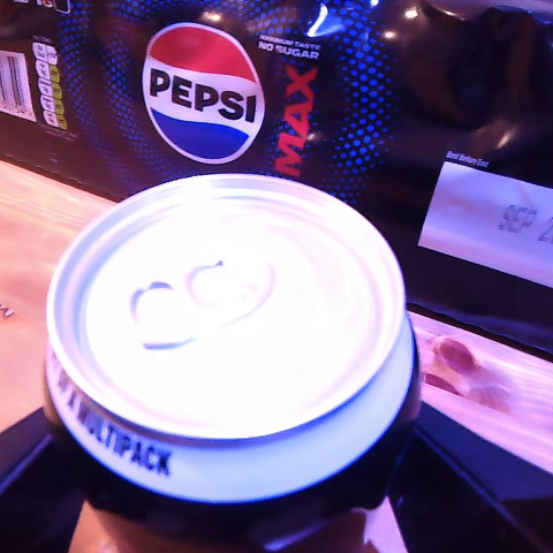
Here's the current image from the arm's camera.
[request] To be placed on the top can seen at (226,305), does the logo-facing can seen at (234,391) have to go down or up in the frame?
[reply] up
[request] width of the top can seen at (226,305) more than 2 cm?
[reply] yes
